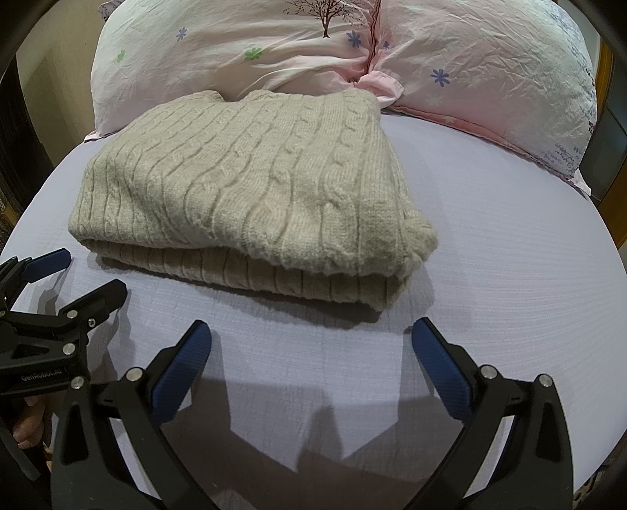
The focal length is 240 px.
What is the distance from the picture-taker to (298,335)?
11.0 centimetres

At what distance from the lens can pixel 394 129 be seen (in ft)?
0.76

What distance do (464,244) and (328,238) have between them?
0.375 feet

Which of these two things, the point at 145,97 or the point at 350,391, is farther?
the point at 145,97

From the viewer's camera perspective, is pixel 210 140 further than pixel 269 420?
Yes

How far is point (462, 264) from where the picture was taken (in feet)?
0.43

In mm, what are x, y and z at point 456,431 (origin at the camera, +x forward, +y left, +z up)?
(77, -67, -84)

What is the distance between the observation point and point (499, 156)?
0.22 m

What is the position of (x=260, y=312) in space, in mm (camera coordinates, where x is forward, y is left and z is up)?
(117, 28, -29)

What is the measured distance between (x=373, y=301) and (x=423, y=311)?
3.7 cm

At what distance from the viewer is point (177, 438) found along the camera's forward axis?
0.08 meters

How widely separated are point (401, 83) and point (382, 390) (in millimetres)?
316

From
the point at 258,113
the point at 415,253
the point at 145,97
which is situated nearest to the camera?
the point at 415,253

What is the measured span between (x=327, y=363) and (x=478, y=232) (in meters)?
0.14

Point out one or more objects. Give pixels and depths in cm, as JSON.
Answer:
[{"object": "lilac sheet", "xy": [510, 275], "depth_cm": 12.6}]

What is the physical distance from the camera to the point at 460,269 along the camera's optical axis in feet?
0.42

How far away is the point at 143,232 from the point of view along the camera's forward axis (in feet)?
0.34

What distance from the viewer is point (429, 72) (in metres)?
0.20
